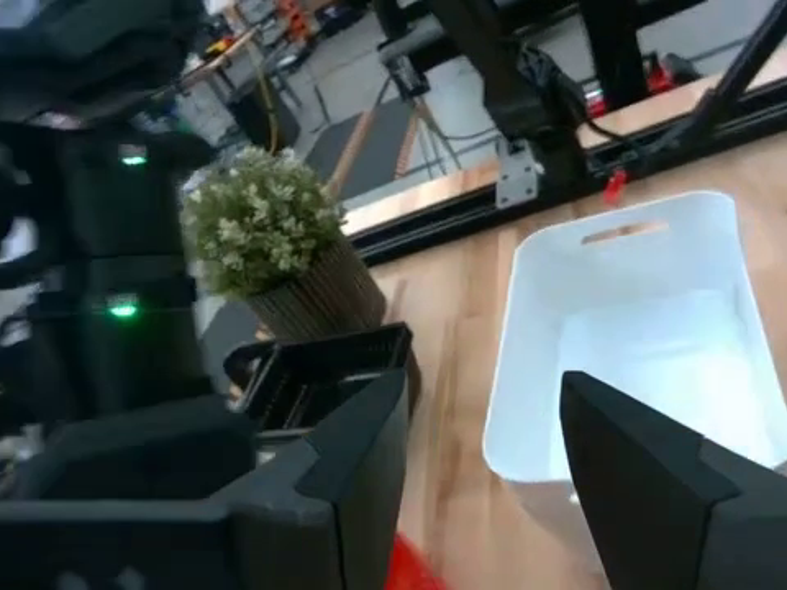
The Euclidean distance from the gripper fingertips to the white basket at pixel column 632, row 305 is 33 cm.
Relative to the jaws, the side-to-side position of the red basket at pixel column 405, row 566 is 3 cm to the left.
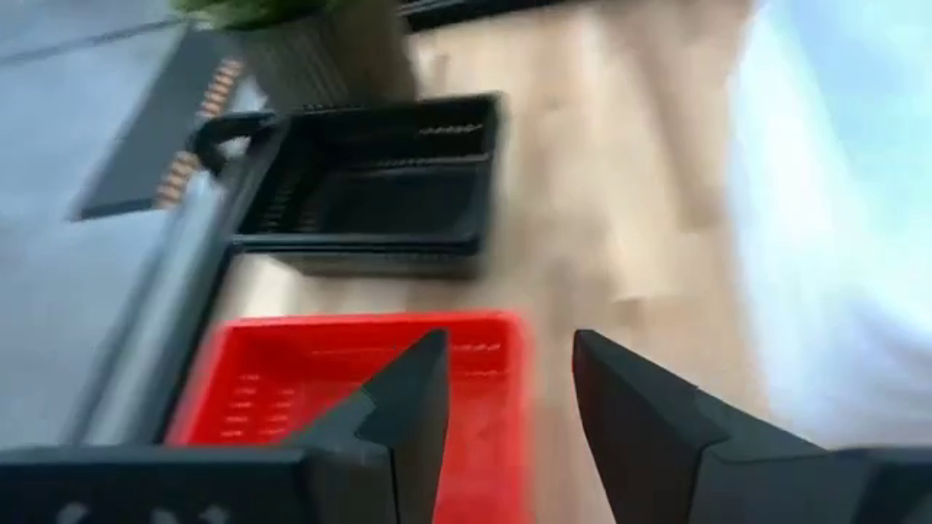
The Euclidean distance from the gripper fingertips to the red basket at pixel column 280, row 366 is 20 cm.
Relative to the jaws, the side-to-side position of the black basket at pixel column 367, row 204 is 9 cm to the left.
